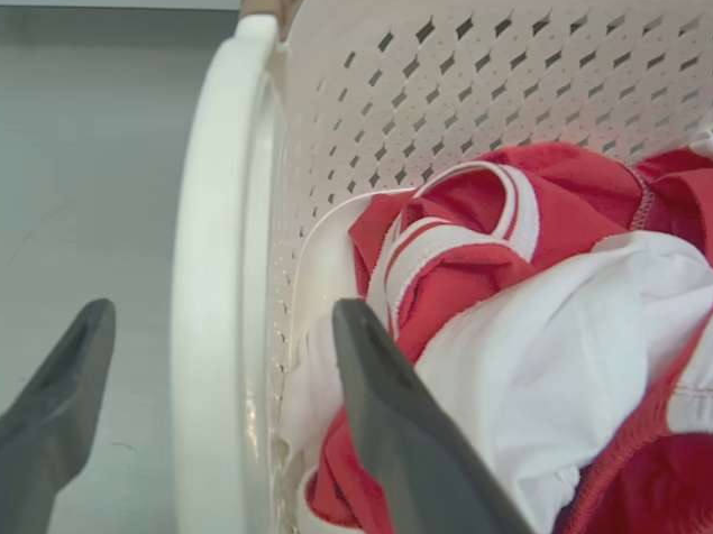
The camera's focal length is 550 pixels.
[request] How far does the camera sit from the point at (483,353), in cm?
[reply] 15.3 cm
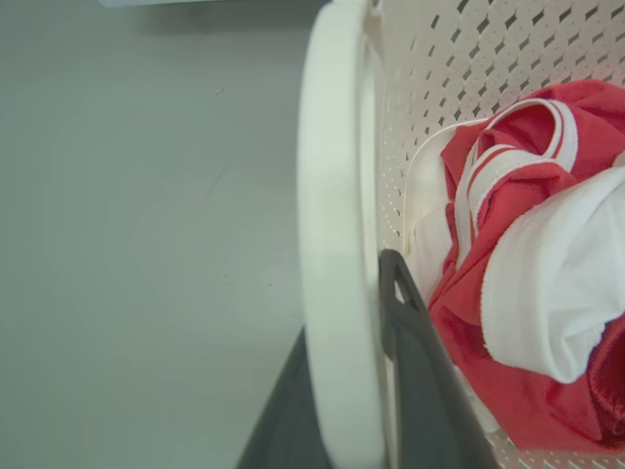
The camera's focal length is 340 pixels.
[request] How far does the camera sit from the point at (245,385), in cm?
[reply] 22.8 cm
